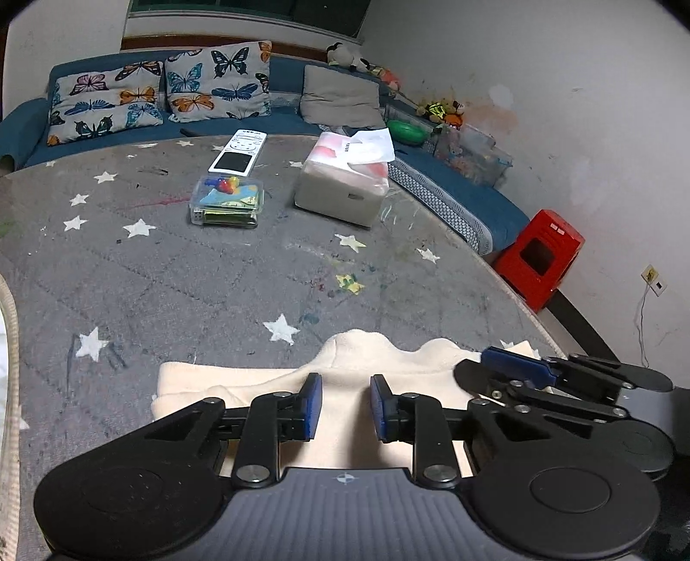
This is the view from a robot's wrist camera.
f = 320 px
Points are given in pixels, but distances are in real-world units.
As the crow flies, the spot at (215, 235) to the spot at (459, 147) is 183.0 cm.
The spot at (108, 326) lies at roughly 15.8 cm from the camera.
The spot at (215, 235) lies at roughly 24.5 cm from the camera.
